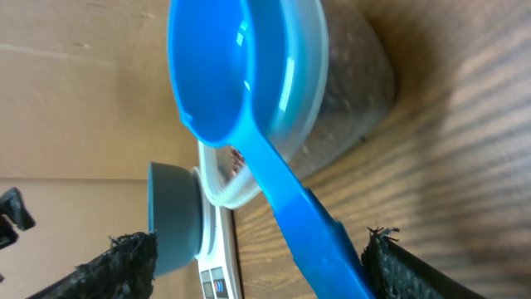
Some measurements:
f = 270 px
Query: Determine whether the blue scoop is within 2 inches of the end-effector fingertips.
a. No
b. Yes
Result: a. No
